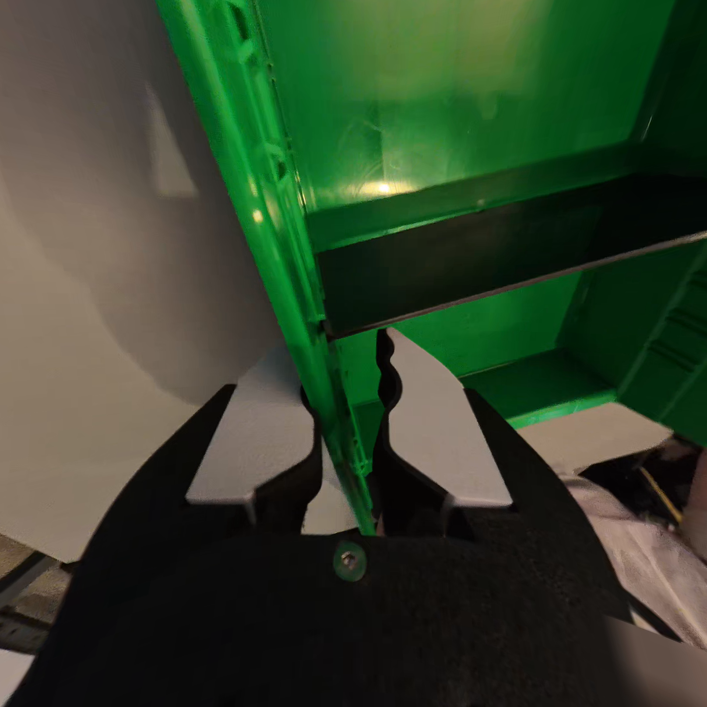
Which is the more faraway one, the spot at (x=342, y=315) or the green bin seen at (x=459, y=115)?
the green bin seen at (x=459, y=115)

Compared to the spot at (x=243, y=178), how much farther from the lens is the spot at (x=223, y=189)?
7.8cm

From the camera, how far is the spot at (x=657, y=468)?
157.4cm

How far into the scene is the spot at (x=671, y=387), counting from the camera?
18.4cm

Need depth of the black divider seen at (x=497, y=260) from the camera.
11.8cm

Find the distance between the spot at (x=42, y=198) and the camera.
12.4cm

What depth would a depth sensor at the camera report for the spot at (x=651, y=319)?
18.1cm

